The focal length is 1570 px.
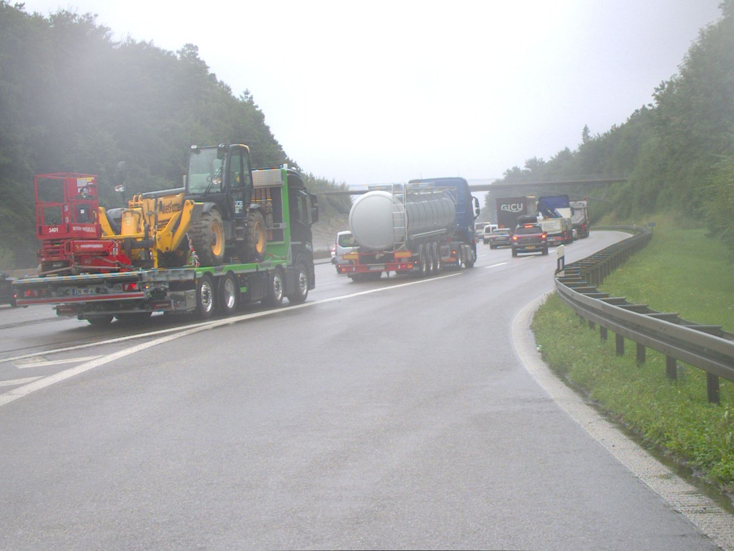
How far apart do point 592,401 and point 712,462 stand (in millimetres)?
4784

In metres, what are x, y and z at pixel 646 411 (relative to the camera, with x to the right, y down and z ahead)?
(2.29, 1.11, 12.84)

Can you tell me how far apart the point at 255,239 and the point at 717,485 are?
24933 mm

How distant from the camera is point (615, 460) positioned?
36.3ft

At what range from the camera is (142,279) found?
1124 inches

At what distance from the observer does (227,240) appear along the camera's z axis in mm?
32359

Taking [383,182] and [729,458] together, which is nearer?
[729,458]

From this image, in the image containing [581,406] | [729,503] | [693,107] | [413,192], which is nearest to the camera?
[729,503]

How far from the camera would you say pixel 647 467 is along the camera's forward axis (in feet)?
34.9

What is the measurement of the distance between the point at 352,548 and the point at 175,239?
2388 centimetres

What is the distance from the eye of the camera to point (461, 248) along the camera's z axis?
58237 mm

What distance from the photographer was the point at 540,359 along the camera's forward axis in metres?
20.4

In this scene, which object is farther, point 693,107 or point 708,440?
point 693,107

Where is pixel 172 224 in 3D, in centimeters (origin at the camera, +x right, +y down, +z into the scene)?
(-399, -104, 3227)

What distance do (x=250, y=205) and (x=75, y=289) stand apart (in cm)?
582

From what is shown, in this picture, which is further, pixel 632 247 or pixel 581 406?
pixel 632 247

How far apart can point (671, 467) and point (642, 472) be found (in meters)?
0.29

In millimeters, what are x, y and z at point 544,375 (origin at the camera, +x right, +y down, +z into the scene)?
(2024, 1132, 17934)

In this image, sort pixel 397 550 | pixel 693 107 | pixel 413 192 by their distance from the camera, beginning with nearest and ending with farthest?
pixel 397 550
pixel 413 192
pixel 693 107

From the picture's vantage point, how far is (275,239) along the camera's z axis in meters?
35.1

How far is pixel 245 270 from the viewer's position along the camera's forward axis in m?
32.4

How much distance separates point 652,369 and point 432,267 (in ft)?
117

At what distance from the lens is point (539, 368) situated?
18973 mm
